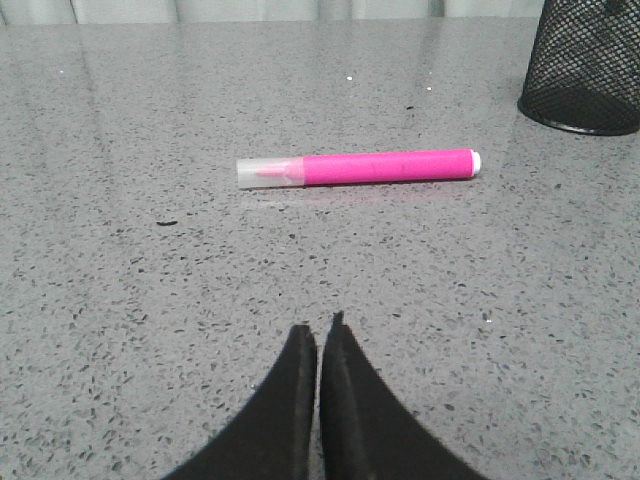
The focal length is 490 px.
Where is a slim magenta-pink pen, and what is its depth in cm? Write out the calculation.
Pixel: (378, 167)
Endpoints: (238, 173), (480, 162)
Size in pixels = sqrt((480 - 238)^2 + (173 - 162)^2) = 242 px
Real size: about 13.0 cm
Distance from the camera = focal length * real size / size in pixels = 490 * 13.0 / 242 = 26.3 cm
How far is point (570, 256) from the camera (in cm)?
21.8
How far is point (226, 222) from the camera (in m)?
0.238
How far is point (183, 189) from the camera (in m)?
0.264
